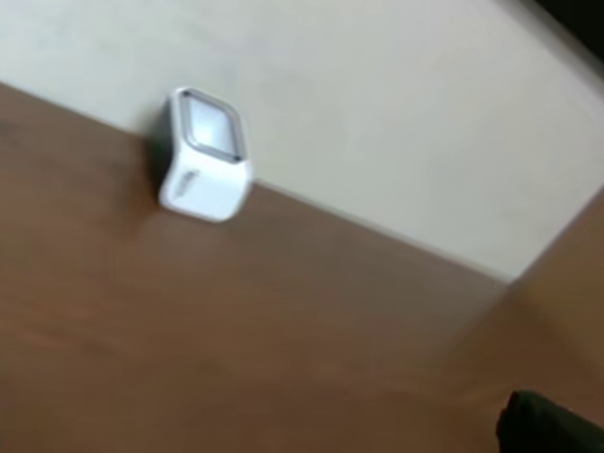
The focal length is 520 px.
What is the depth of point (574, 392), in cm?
76.6
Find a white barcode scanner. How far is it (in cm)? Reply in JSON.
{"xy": [199, 155], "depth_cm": 51.0}
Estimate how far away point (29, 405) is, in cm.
28.1
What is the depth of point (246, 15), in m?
0.58
